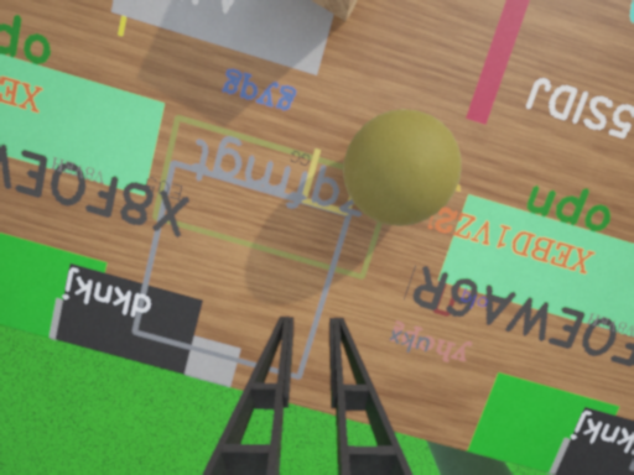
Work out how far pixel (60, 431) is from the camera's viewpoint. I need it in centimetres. 121.2 centimetres
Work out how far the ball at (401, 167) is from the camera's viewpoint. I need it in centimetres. 11.6 centimetres
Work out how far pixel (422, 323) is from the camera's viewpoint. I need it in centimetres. 16.9 centimetres
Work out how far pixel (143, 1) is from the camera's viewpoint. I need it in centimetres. 14.8 centimetres
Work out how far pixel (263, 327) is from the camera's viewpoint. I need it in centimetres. 16.9 centimetres
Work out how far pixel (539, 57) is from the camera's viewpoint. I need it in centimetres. 15.1 centimetres
